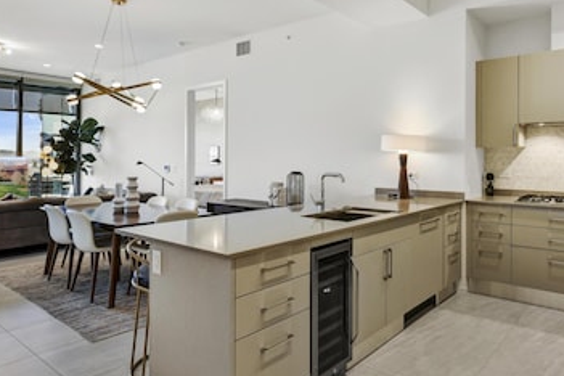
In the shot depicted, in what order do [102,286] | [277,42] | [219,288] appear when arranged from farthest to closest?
[277,42]
[102,286]
[219,288]

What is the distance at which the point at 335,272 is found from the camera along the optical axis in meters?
2.47

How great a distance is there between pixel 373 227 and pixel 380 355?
854mm

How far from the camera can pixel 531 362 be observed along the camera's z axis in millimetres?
2617

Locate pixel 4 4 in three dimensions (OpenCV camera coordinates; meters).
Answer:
(-3.11, -2.10, 4.99)

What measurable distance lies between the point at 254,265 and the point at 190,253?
33cm

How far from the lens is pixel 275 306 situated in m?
2.09

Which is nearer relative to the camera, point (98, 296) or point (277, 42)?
point (98, 296)

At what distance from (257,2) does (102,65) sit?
476cm

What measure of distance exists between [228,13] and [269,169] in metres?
2.04

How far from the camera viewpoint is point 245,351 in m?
1.97

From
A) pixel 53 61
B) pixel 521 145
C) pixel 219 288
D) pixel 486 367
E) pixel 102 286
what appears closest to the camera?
pixel 219 288

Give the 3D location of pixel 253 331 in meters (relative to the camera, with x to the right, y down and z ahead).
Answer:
(-0.12, 0.65, 2.00)

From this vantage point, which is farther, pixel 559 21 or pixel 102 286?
pixel 102 286

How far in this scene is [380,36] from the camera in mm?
4421

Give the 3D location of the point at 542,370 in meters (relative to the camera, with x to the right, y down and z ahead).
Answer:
(1.62, 1.12, 2.52)

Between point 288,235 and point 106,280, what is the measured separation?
3297 mm

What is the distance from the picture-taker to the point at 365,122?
464 cm

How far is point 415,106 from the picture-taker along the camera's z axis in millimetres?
4199

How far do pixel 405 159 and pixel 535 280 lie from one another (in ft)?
5.14

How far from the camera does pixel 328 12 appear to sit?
488cm

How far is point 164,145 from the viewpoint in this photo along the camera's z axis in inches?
297

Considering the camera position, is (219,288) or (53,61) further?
(53,61)
